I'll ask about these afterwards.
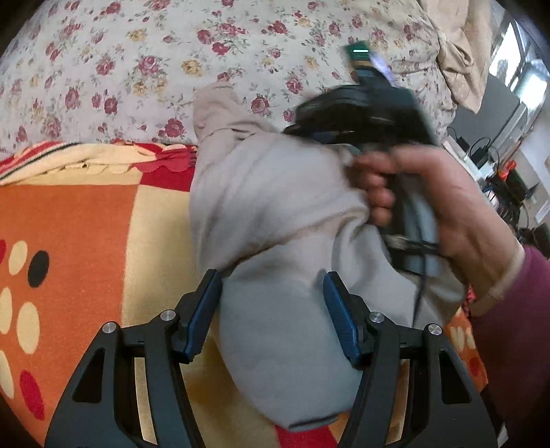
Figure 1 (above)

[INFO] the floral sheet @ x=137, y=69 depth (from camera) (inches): 6
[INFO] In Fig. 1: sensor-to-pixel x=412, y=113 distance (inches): 4
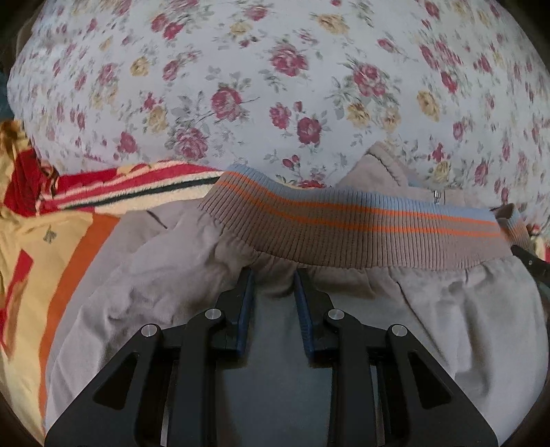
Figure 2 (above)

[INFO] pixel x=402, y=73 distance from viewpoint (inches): 5
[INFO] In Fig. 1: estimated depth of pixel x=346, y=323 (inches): 3
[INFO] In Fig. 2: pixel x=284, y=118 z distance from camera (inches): 6
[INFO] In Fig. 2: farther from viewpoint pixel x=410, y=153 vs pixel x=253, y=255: pixel x=410, y=153
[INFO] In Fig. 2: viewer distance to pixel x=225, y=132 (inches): 6
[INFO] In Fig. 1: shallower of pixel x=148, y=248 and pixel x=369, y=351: pixel x=369, y=351
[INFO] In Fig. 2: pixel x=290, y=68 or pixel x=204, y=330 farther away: pixel x=290, y=68
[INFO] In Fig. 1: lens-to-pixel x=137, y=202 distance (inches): 7
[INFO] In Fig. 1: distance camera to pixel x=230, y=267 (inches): 5
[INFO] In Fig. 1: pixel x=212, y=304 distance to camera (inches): 4
